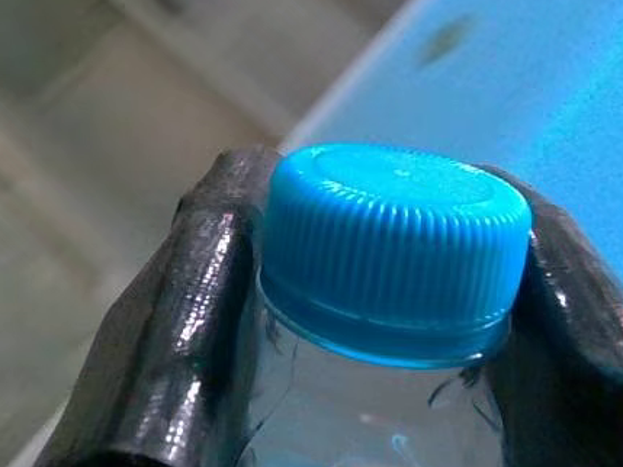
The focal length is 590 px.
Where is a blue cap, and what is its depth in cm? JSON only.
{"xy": [395, 245], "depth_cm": 5.8}
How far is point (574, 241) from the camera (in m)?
0.071
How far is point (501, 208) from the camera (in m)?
0.064
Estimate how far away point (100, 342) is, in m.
0.060
